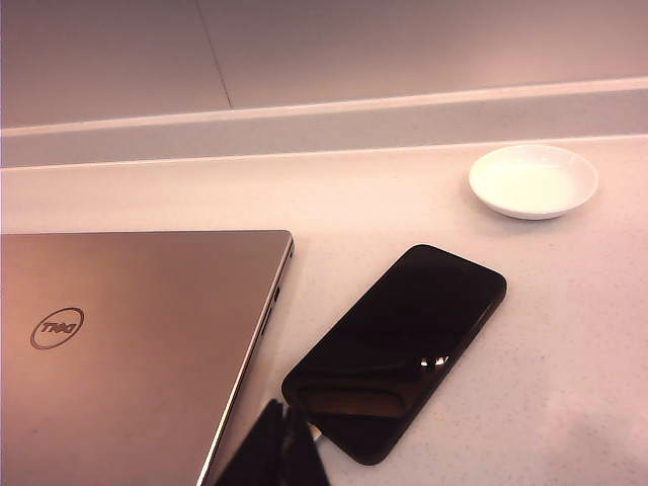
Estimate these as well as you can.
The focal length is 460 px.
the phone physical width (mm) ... 81
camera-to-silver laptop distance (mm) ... 342
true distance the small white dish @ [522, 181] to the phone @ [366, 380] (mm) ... 244
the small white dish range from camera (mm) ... 419
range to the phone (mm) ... 291
